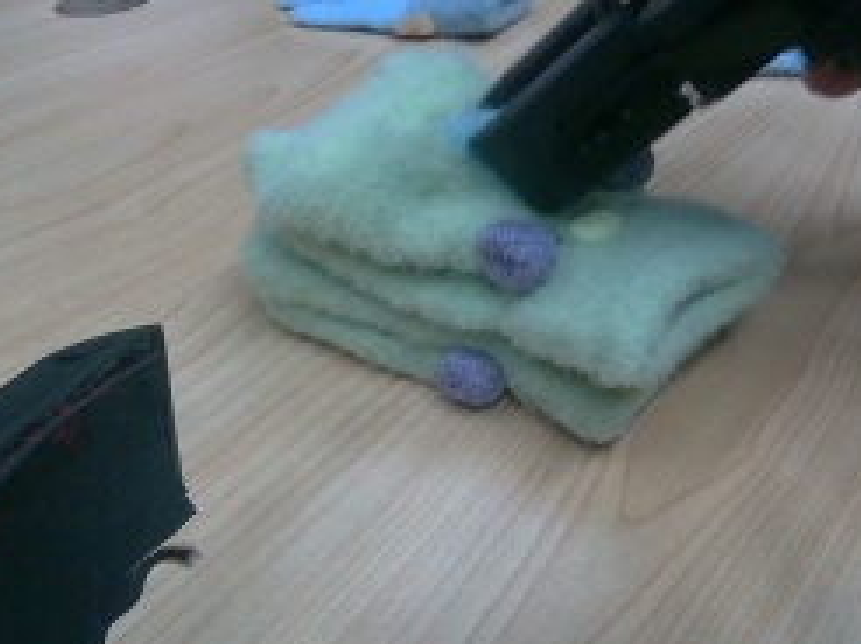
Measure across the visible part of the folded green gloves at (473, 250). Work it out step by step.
Real size ≈ 10.8 cm
Edge pixels: (269, 130), (676, 369)
Size in the image = √((676 − 269)² + (369 − 130)²) = 472 px
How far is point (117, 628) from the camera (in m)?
0.134
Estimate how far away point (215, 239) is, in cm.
22.9
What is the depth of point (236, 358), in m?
0.188
